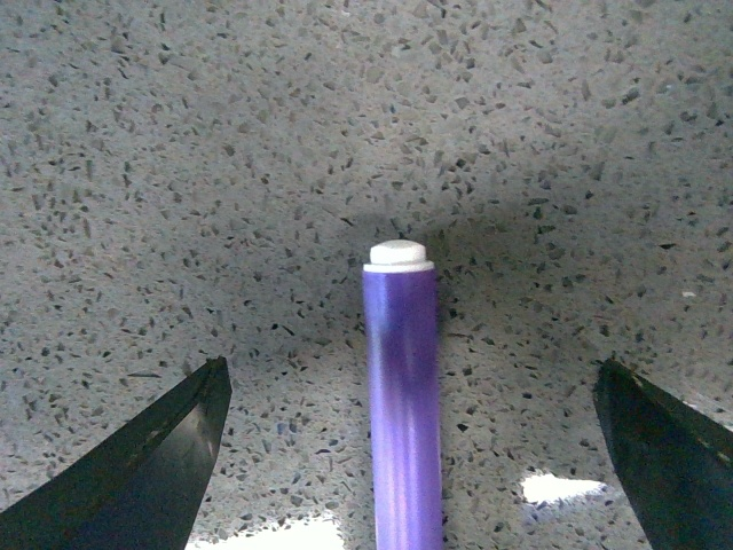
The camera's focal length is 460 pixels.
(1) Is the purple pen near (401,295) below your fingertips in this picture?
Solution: no
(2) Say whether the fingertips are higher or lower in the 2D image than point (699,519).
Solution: higher
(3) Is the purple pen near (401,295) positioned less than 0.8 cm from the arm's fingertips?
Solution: no
